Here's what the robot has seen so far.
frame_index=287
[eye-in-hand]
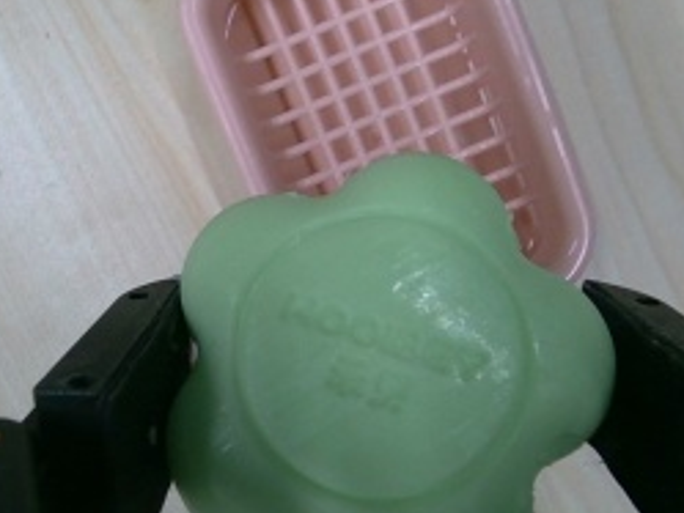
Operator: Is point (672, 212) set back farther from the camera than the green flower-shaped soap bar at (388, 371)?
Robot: yes
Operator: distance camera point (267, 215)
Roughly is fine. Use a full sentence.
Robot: From the viewpoint of this photo, point (267, 215) is 3 in away.
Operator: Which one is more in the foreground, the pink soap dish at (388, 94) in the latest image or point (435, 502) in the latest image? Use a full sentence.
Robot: Out of the pink soap dish at (388, 94) in the latest image and point (435, 502) in the latest image, closest to the camera is point (435, 502) in the latest image.
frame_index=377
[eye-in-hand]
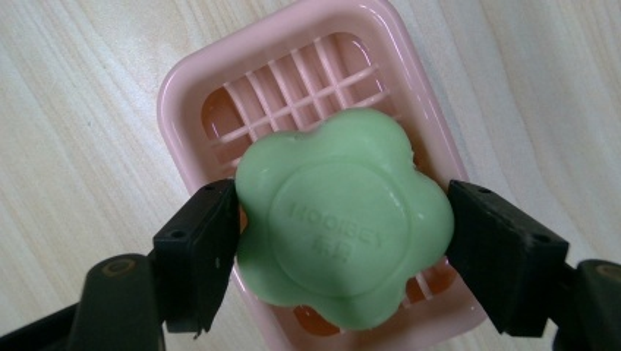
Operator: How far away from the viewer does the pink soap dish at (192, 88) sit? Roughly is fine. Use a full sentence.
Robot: The distance between the camera and the pink soap dish at (192, 88) comes out to 4 in.
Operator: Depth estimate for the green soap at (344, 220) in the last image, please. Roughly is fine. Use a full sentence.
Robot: The range from the camera to the green soap at (344, 220) in the last image is 3 in.
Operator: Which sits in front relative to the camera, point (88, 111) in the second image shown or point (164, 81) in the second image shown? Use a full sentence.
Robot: From the camera's viewpoint, the closer of point (88, 111) in the second image shown and point (164, 81) in the second image shown is point (164, 81) in the second image shown.
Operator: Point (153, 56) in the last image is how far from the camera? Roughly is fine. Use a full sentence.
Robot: The distance between the lens and point (153, 56) in the last image is 5 in.
